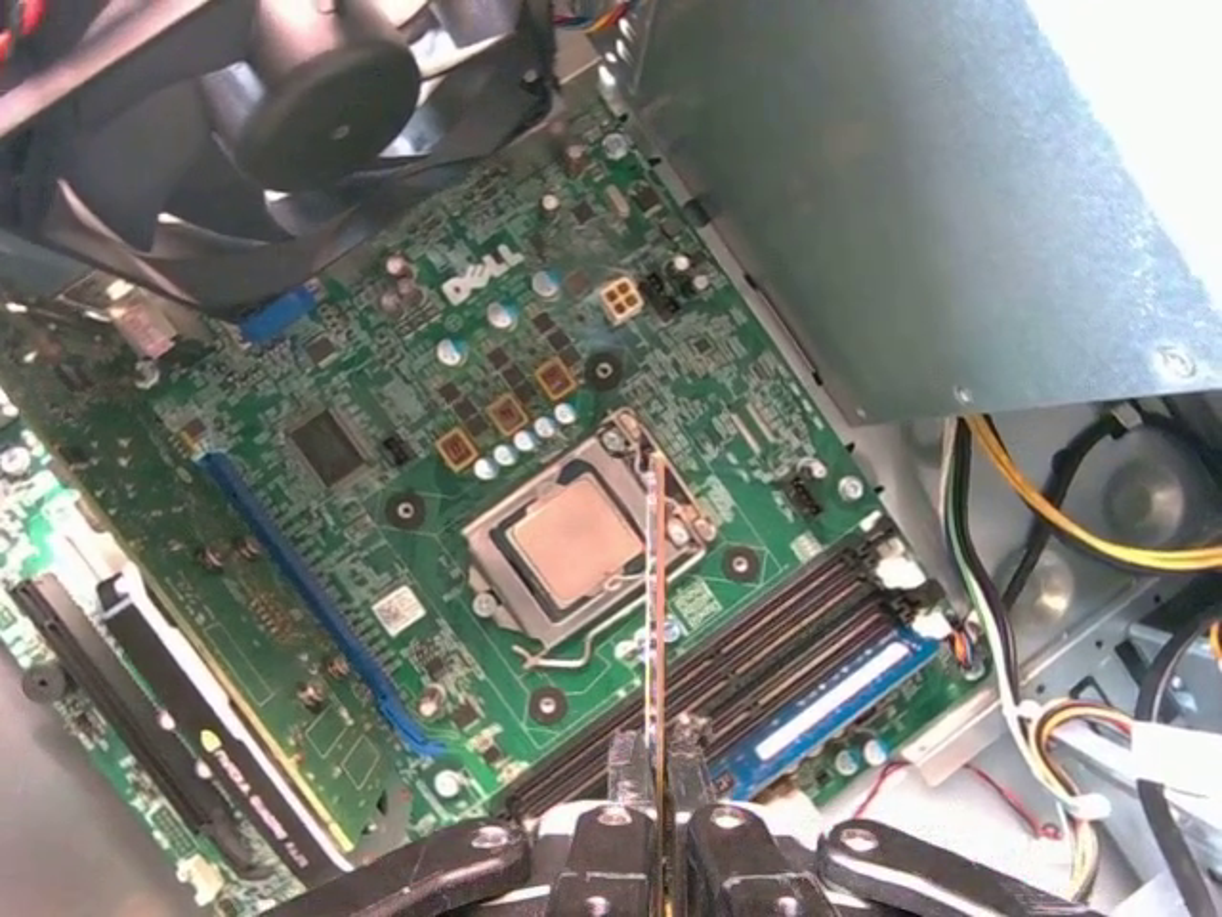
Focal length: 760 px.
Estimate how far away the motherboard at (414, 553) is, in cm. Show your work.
Real size ≈ 23.9 cm
Edges: (75, 681), (813, 403)
Apparent size = √((813 - 75)² + (681 - 403)²) = 789 px
Depth = focal length · real size / apparent size = 760 · 23.9 / 789 = 23.0 cm
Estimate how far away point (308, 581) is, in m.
0.23
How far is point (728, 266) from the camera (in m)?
0.25
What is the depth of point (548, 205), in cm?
22.9
